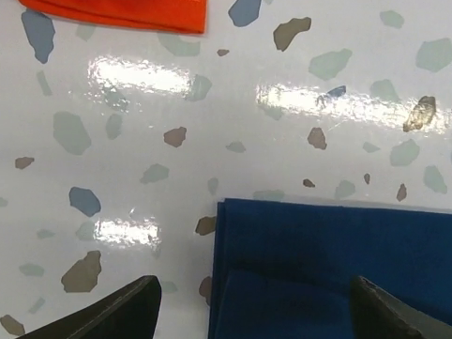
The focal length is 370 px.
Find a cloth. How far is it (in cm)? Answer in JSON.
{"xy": [170, 13], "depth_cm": 15.3}
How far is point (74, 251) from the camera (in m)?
0.176
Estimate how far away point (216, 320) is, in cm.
18.5
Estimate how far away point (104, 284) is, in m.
0.181
